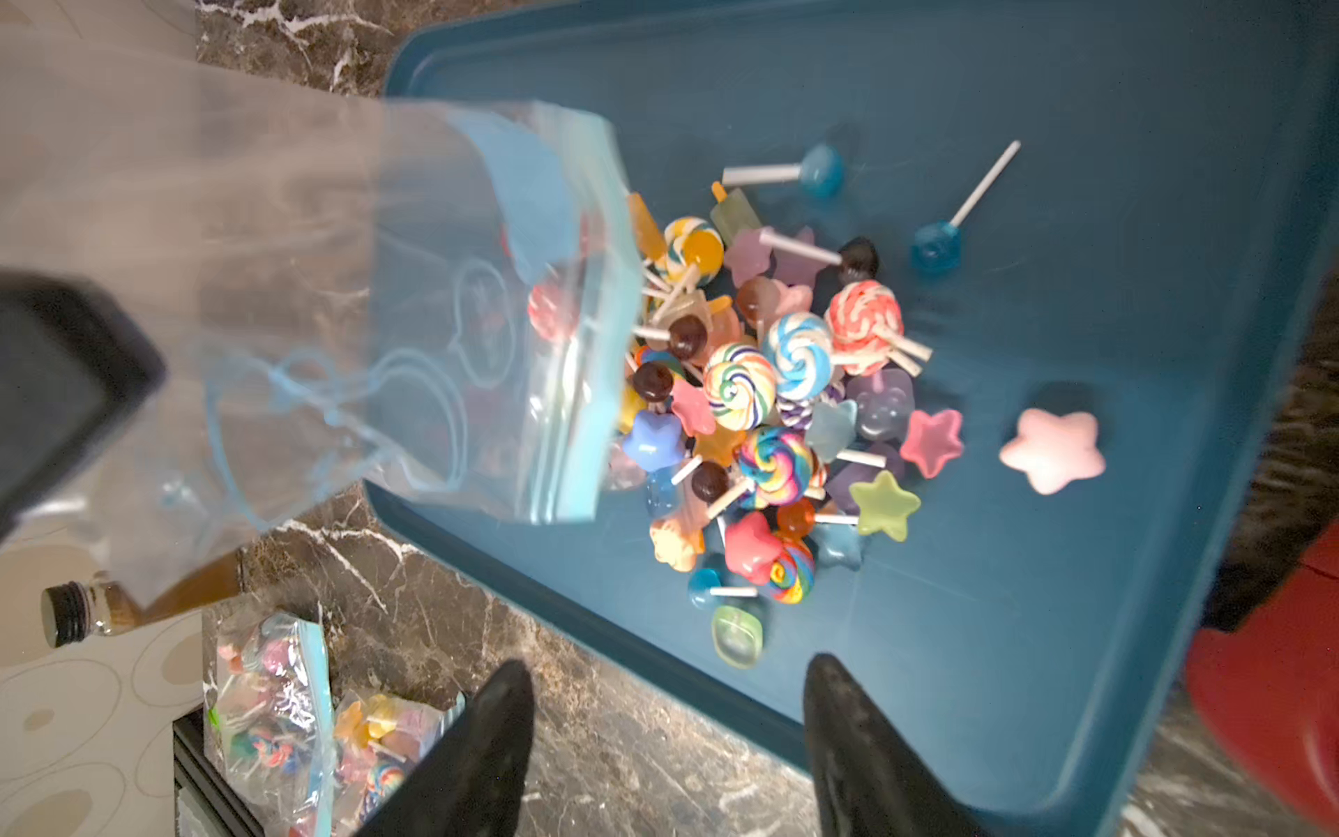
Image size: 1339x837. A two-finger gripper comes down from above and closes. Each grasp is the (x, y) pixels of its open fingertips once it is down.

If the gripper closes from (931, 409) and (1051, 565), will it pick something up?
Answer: No

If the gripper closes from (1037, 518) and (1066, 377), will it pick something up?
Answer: Yes

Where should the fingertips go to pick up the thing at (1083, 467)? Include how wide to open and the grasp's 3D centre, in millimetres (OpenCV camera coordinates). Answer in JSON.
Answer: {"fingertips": [[997, 506], [1111, 379]], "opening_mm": 46, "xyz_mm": [117, 9, 143]}

